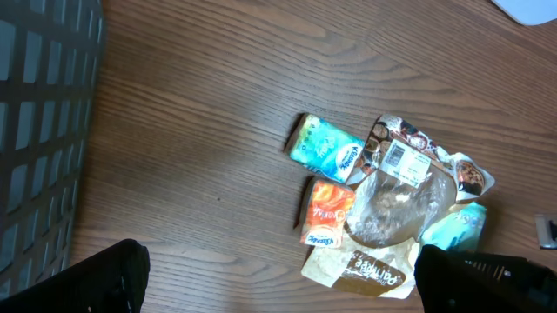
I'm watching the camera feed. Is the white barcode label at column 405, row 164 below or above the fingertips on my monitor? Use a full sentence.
The white barcode label at column 405, row 164 appears above the fingertips in the camera image.
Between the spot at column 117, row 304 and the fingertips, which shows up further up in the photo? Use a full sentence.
In the photo, the fingertips appear further up.
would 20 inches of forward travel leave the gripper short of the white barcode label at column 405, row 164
nope
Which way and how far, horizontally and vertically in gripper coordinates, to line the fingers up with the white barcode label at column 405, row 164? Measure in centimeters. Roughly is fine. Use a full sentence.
Aligning the claw with the white barcode label at column 405, row 164 in the gripper's own frame takes 15 centimeters right and 8 centimeters down.
